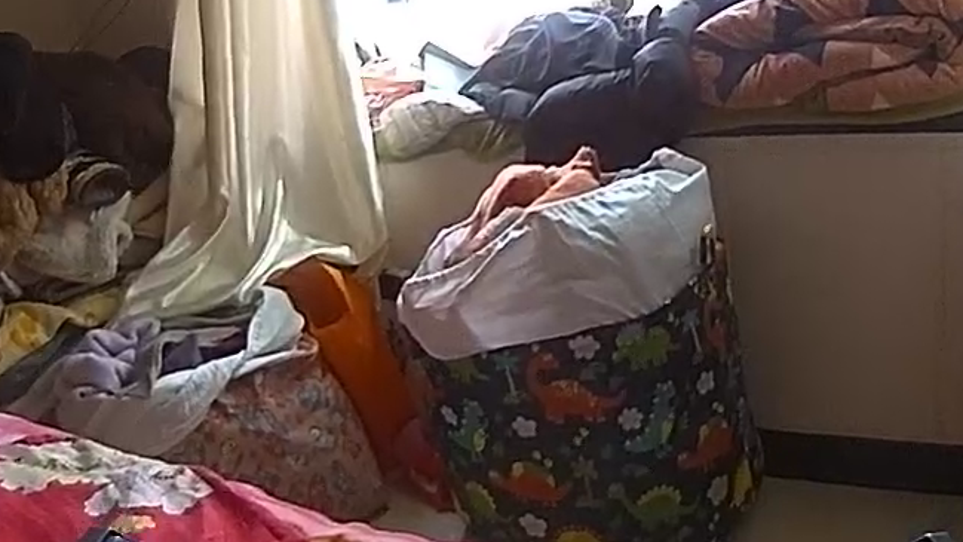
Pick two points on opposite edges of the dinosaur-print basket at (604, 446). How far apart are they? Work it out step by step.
Real size: about 50.1 cm
Opposite edges: (453, 487), (746, 388)
Apparent size = sqrt((746 - 453)^2 + (487 - 388)^2) = 309 px
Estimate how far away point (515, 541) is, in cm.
144.8
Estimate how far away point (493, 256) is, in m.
1.299
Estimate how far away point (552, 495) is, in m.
1.373
